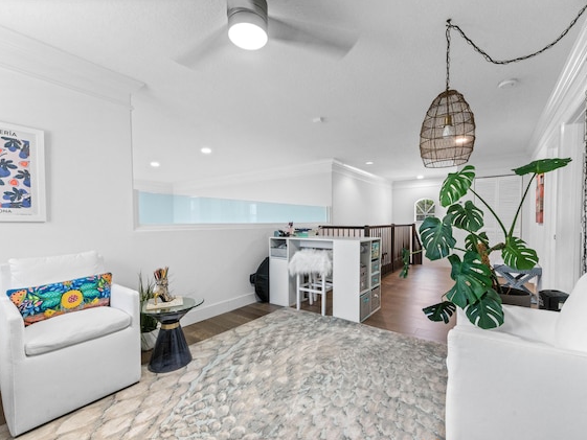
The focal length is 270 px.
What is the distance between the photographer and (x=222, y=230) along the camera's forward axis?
3460 millimetres

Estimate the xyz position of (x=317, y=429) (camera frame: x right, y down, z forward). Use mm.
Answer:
(138, 1168, 1511)

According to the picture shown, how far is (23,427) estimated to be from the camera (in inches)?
61.1

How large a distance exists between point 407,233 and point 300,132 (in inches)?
182

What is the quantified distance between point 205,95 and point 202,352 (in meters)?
2.55

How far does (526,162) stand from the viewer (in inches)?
204

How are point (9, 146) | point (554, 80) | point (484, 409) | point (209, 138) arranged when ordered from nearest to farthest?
1. point (484, 409)
2. point (9, 146)
3. point (554, 80)
4. point (209, 138)

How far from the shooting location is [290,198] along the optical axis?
20.7 feet

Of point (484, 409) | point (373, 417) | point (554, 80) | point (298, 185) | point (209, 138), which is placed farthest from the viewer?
point (298, 185)

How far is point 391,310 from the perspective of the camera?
3432 mm

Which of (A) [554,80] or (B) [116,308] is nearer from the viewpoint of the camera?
(B) [116,308]

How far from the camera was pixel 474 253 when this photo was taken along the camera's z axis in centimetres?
156

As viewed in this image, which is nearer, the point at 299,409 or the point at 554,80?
the point at 299,409

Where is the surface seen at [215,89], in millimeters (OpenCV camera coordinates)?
(-787, -1323, 2773)

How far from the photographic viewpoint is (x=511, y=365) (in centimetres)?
107

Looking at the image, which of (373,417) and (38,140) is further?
(38,140)

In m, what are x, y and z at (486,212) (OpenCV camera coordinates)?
(4.23, -0.16, 5.78)

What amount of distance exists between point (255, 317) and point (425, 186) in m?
6.63

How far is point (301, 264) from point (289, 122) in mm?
1894

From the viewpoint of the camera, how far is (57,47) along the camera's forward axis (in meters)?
2.14

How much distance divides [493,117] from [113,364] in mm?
4635

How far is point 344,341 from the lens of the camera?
2.56 m

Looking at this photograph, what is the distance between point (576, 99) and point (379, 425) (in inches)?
119
